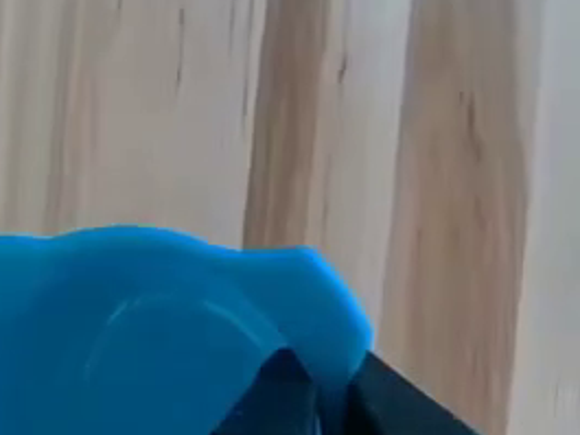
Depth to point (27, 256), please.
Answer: about 9.9 centimetres
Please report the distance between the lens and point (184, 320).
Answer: about 10.2 centimetres
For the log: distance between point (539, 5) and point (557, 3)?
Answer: about 0.6 centimetres
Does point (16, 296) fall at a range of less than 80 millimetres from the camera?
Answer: nope
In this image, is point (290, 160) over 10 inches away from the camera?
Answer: nope
